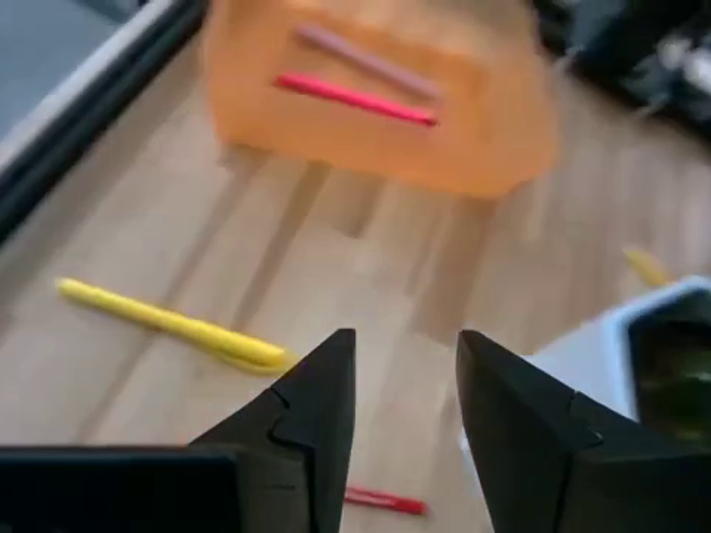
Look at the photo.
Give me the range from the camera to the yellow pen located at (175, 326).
Approx. 276 mm

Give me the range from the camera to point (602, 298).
Approx. 387 mm

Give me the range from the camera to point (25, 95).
Approx. 1281 mm

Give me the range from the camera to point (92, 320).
Approx. 268 mm

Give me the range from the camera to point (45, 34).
Approx. 1379 mm

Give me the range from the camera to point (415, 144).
Approx. 342 mm

